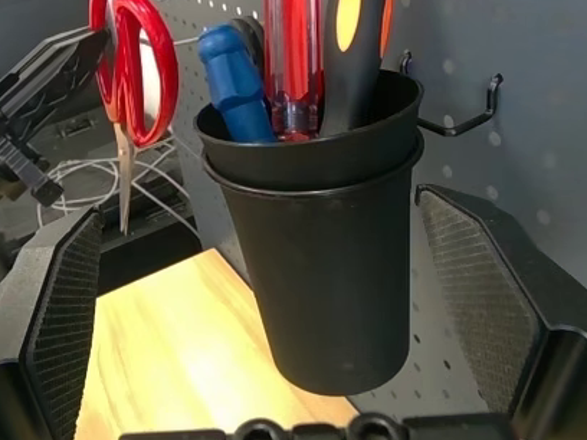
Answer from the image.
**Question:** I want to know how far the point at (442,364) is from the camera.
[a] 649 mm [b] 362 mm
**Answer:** b

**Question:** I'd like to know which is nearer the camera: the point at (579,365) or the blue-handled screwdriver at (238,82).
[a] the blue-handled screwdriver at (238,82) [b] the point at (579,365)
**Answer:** b

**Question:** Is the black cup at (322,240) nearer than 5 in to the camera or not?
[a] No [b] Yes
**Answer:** a

